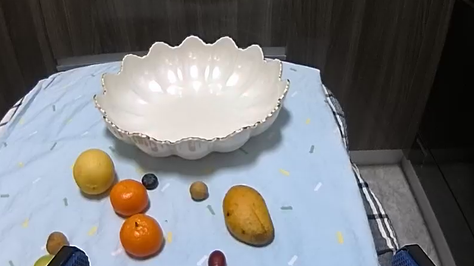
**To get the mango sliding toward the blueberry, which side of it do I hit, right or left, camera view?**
Right.

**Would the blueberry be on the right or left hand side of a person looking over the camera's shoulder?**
Left.

